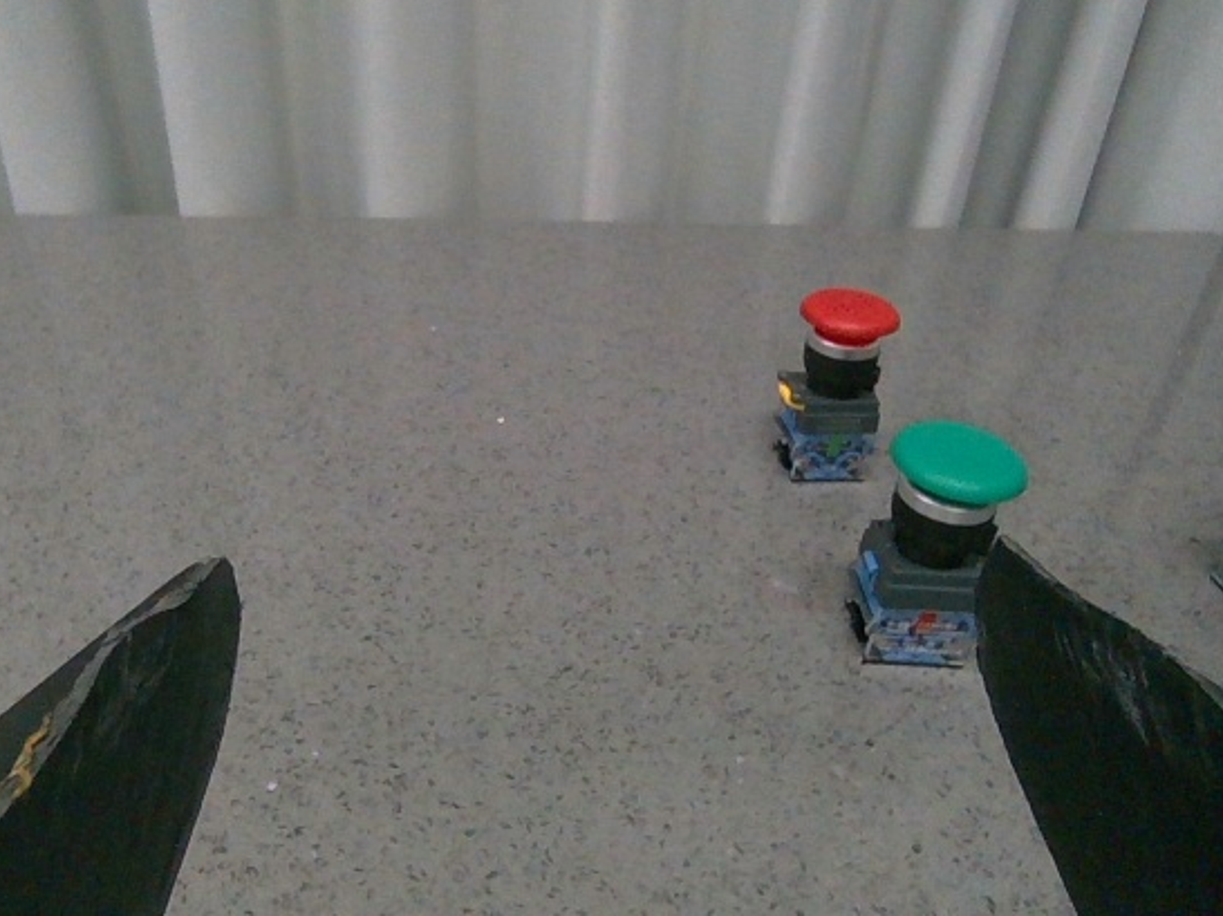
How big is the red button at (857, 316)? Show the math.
Real size ≈ 3.7 cm
Edges: (803, 316), (899, 316)
Size in the image = 899 - 803 = 96 px
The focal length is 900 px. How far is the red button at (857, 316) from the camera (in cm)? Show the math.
Distance from the camera = focal length × real size / size in the image = 900 × 3.7 / 96 = 34.7 cm
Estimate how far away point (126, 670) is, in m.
0.077
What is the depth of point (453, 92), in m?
0.646
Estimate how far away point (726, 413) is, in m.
0.431
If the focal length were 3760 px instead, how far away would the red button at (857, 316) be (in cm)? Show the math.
Distance from the camera = focal length × real size / size in the image = 3760 × 3.7 / 96 = 144.9 cm
